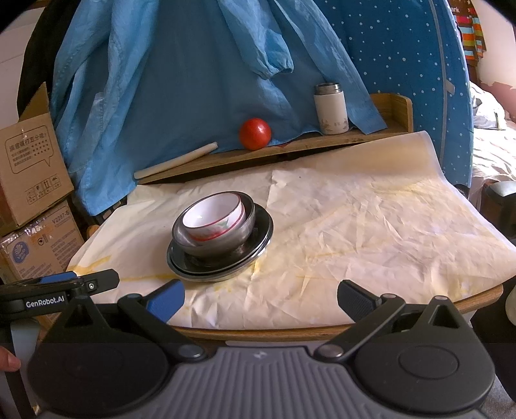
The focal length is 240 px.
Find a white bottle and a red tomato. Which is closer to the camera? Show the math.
White bottle: at (330, 103), depth ≈ 42.7 cm
Red tomato: at (255, 134), depth ≈ 47.2 cm
Compare the depths: 42.7 < 47.2
Answer: white bottle
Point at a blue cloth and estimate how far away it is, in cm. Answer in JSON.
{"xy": [153, 80], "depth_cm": 47.0}
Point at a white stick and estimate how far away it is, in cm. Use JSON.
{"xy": [197, 153], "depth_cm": 55.2}
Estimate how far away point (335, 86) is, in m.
0.41
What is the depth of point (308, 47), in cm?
39.2
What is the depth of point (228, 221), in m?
0.30
